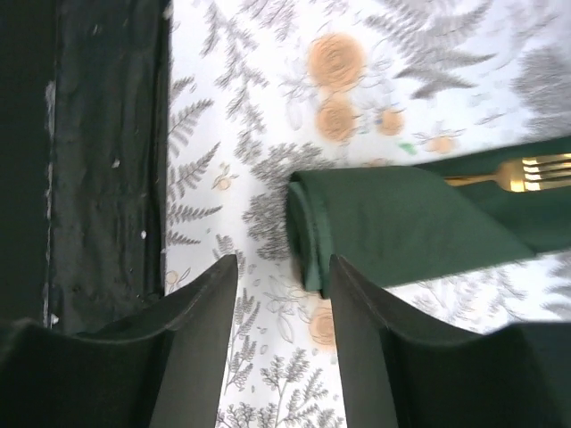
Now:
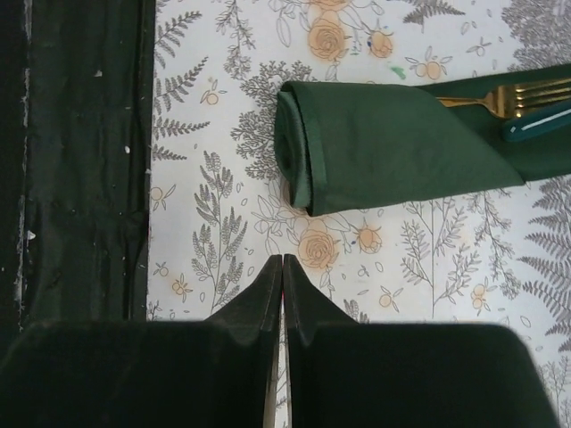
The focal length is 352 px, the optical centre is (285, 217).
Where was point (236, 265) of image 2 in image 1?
[250, 344]
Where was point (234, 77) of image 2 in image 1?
[244, 162]
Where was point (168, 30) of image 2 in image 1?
[181, 120]
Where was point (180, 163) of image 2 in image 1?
[194, 247]
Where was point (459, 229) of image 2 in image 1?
[473, 302]
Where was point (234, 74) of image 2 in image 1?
[244, 159]
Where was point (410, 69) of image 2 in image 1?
[419, 145]
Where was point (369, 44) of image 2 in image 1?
[378, 122]
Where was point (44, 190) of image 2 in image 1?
[66, 276]
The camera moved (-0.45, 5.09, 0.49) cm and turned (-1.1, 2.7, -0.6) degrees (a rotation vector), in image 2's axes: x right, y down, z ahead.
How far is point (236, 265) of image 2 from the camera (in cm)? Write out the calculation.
In image 1: (250, 344)
Lens distortion: small
Without the rotation = (250, 344) rotated by (1.1, -2.7, 0.6) degrees = (232, 337)
Shift in y = 337 - 265 = 72 px
Pixels from centre = 337 - 217 = 120 px
Depth = (focal length * move down - pixels from centre * move ahead) / shift = (352 * 5.09 - 120 * 0.49) / 72 = (1791.68 - 58.8) / 72 = 1732.88 / 72 = 24.1 cm
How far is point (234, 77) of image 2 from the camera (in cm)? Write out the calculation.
In image 1: (244, 162)
Lens distortion: small
Without the rotation = (244, 162) rotated by (1.1, -2.7, 0.6) degrees = (228, 154)
Shift in y = 154 - 77 = 77 px
Pixels from centre = 154 - 217 = -63 px
Depth = (focal length * move down - pixels from centre * move ahead) / shift = (352 * 5.09 - (-63) * 0.49) / 77 = (1791.68 - (-30.87)) / 77 = 1822.55 / 77 = 23.7 cm
